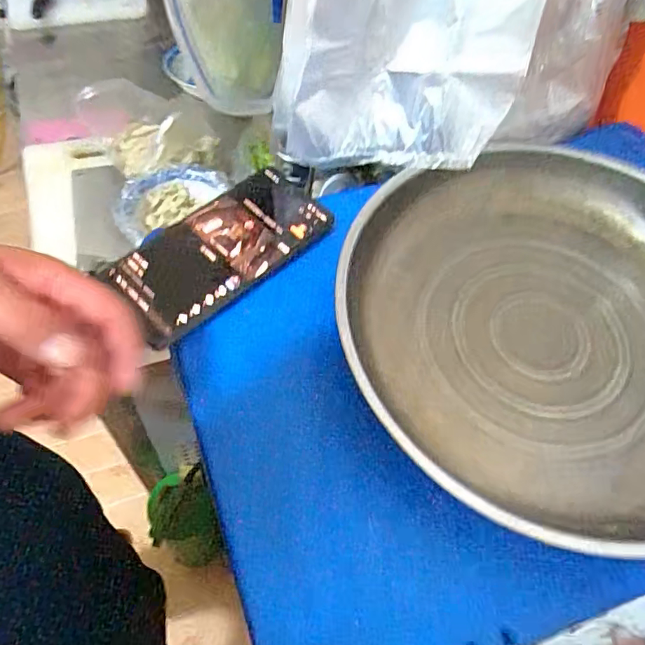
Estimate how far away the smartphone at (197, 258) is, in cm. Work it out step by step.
Edge pixels: (130, 306), (303, 189)
True size across the view ≈ 14.7 cm
Apparent size = √((303 − 130)² + (306 − 189)²) = 209 px
Focal length ≈ 520 px
Distance = focal length × true size / apparent size = 520 × 14.7 / 209 = 36.6 cm
